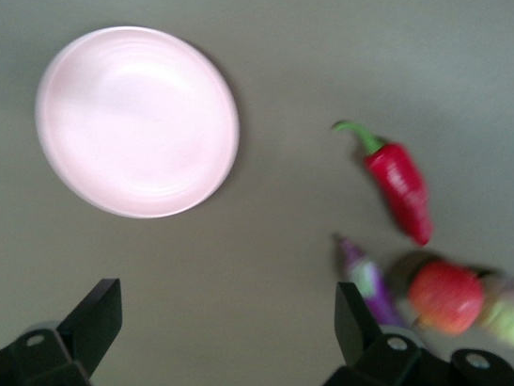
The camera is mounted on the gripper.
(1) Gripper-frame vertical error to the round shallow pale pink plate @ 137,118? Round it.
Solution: up 9 cm
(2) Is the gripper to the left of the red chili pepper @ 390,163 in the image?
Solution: yes
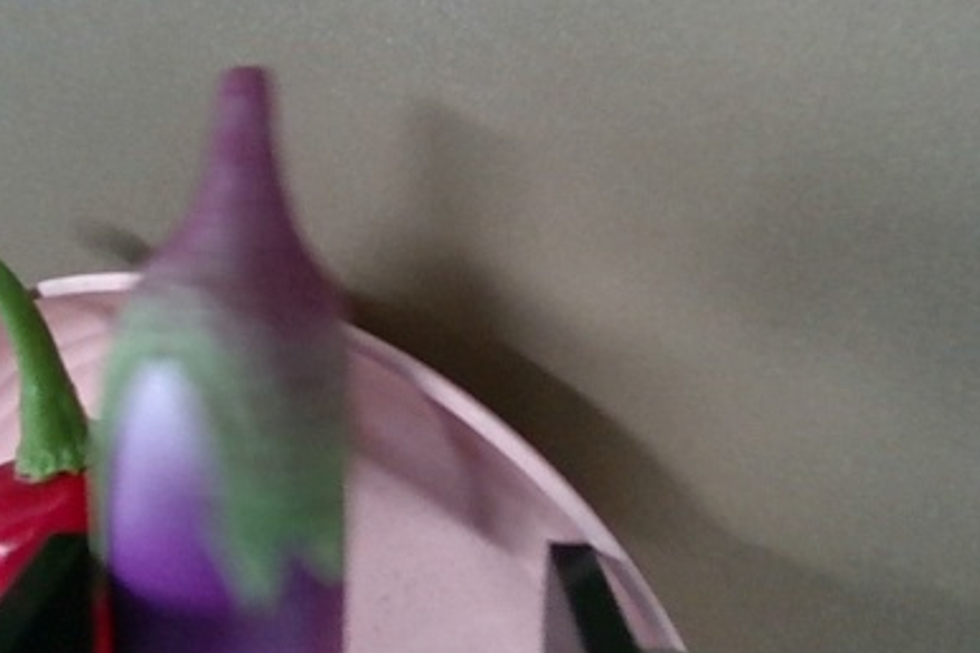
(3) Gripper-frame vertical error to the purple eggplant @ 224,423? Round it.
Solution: up 4 cm
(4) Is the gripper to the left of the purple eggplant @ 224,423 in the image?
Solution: no
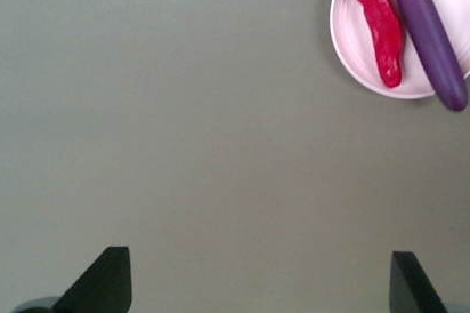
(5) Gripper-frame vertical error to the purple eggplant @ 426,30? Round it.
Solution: up 12 cm
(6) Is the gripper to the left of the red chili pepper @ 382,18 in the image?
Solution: yes
